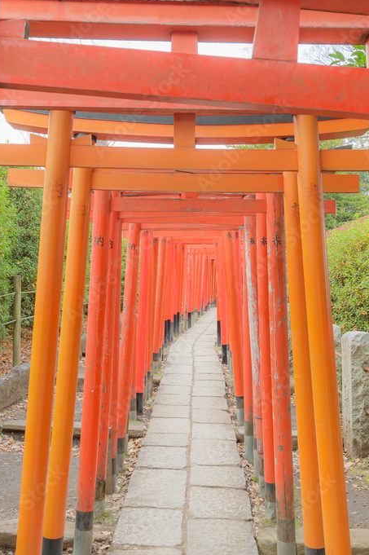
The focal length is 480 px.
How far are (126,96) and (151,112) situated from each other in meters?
0.58

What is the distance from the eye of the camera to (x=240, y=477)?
4.98 m

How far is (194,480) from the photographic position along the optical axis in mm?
4920

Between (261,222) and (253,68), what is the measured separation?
10.0 feet

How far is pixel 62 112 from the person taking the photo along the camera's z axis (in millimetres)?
2756

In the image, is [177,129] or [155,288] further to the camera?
[155,288]

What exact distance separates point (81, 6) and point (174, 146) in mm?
1006

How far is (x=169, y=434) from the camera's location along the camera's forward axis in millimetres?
6373

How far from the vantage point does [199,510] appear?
14.0 ft

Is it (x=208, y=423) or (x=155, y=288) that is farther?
(x=155, y=288)

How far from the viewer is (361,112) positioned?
145cm

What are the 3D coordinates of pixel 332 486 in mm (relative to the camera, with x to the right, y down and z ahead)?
(742, 1048, 2412)

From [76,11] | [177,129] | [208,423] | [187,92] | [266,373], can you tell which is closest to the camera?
[187,92]

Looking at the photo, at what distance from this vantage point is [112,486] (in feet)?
15.7

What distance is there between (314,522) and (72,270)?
2.16m

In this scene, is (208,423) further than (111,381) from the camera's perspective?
Yes

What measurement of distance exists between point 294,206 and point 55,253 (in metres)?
1.53

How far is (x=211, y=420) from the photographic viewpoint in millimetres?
6995

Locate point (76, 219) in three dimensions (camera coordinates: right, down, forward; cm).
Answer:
(-71, -38, 318)

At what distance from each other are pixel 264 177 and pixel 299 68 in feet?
6.11

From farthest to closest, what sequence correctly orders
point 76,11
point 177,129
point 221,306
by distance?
point 221,306
point 177,129
point 76,11

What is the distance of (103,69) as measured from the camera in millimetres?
1366

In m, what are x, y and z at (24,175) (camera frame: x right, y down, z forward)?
(-1.31, -0.84, 3.97)
